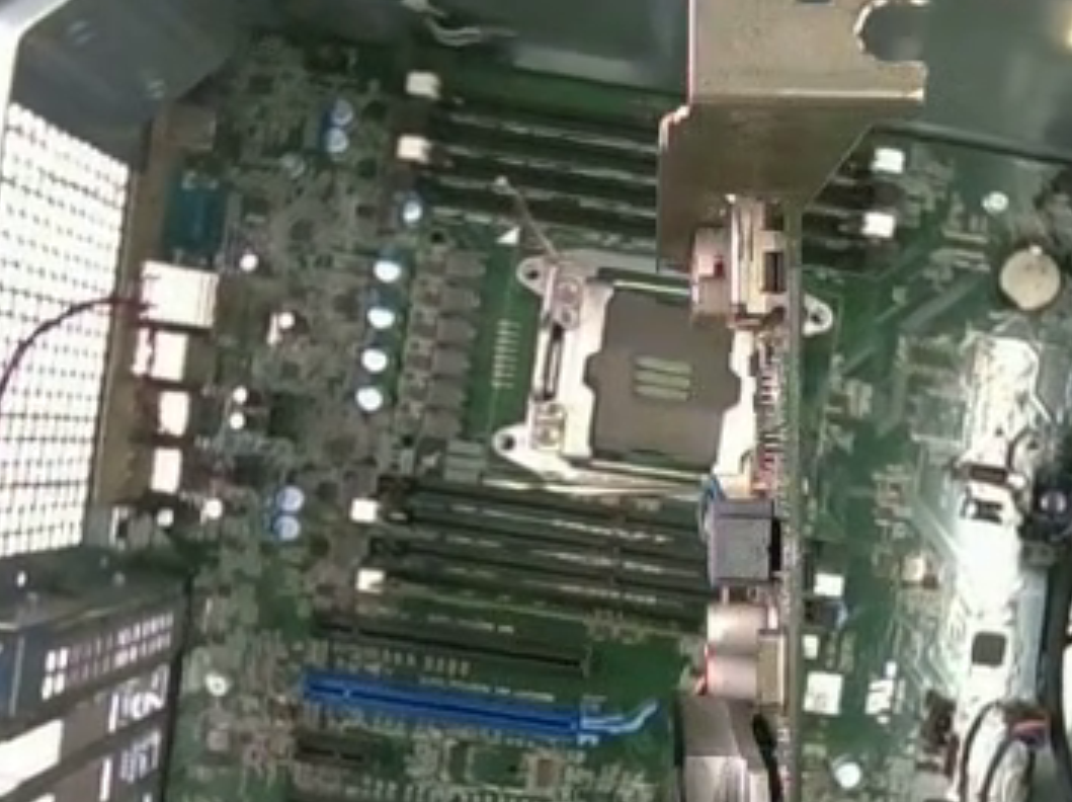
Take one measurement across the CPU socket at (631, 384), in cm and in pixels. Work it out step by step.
Actual size ≈ 7.1 cm
Endpoints: (616, 489), (649, 273)
Size in the image = √((649 - 616)² + (489 - 273)²) = 219 px
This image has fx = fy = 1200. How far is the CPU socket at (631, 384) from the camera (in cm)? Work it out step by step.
Depth = focal length × actual size / size in the image = 1200 × 7.1 / 219 = 38.9 cm
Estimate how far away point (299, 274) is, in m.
0.39
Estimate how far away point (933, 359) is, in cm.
39.4
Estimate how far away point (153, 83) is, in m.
0.32
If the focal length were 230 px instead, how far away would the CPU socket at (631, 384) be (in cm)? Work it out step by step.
Depth = focal length × actual size / size in the image = 230 × 7.1 / 219 = 7.5 cm
